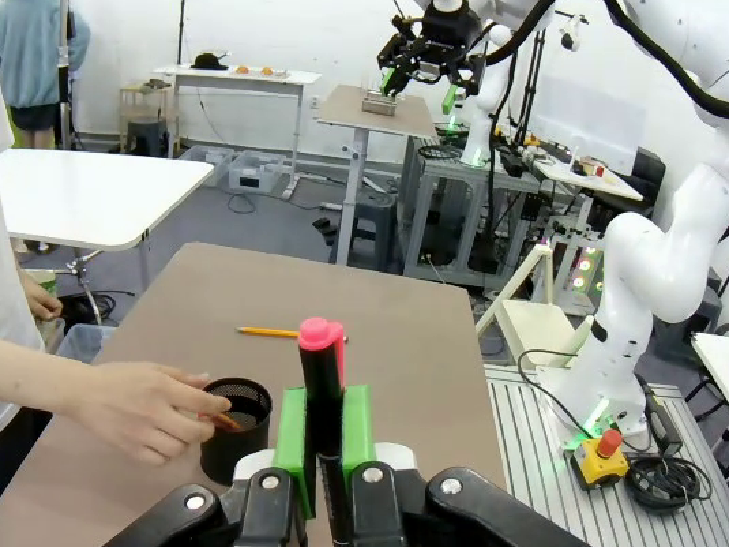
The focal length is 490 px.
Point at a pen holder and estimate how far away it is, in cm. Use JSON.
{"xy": [250, 398], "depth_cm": 55.7}
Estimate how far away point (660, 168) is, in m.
2.869
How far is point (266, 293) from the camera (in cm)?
89.3
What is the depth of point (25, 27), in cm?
195.0
